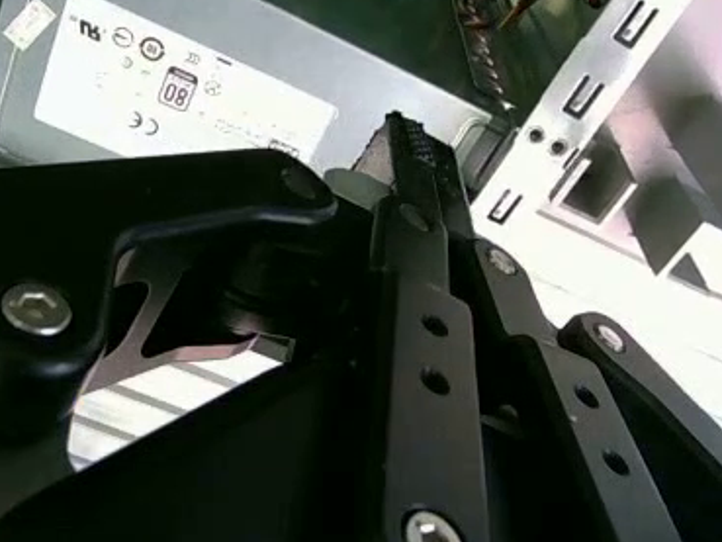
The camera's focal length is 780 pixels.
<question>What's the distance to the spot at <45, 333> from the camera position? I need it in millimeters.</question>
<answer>74</answer>
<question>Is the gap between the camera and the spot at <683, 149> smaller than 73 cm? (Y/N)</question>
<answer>Y</answer>
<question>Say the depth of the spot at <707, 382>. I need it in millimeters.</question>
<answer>486</answer>
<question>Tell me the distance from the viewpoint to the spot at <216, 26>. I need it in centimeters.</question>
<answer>20.3</answer>
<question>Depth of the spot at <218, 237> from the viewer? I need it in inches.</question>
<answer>4.1</answer>
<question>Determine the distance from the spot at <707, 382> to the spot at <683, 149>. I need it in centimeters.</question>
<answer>17.9</answer>
